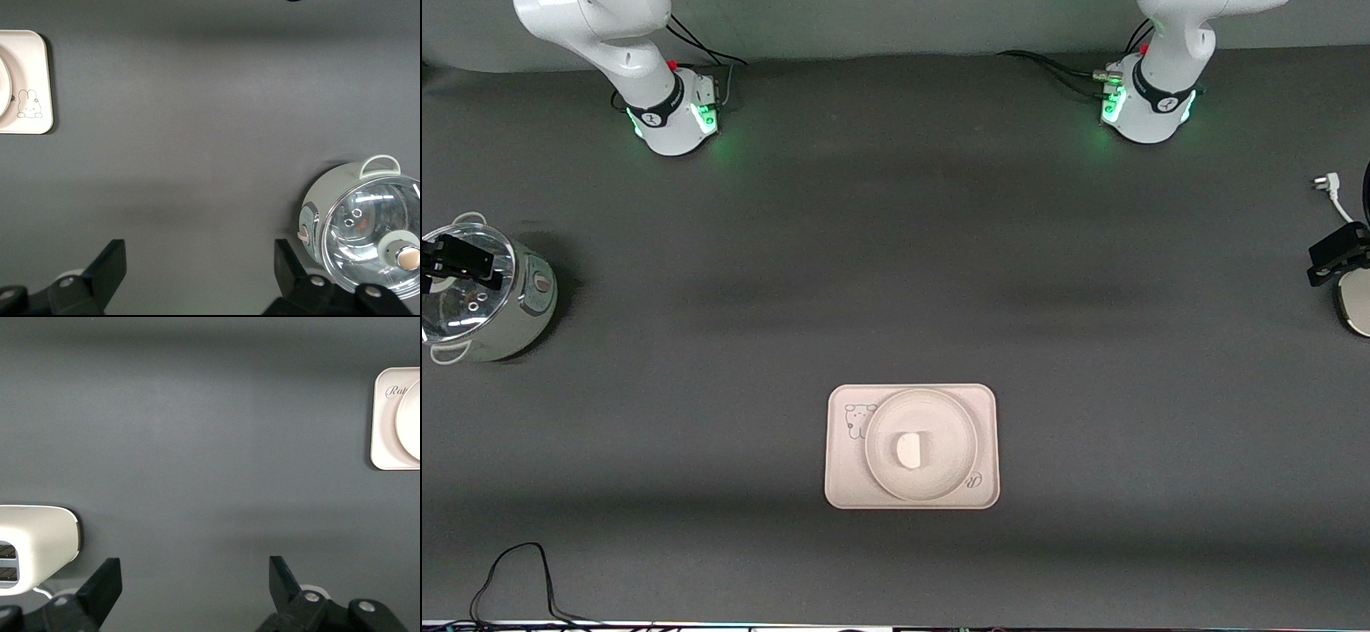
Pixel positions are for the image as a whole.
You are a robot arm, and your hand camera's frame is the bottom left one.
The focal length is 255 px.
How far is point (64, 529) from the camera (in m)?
0.547
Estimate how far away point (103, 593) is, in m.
0.126
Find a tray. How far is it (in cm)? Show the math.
Position in the image: (386, 428)
Opposite edges: (395, 368), (395, 470)
Size in pixels = 470 - 368 = 102 px
Real size: about 22.3 cm
Distance = focal length * real size / size in pixels = 255 * 22.3 / 102 = 55.8 cm
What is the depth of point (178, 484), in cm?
58.6
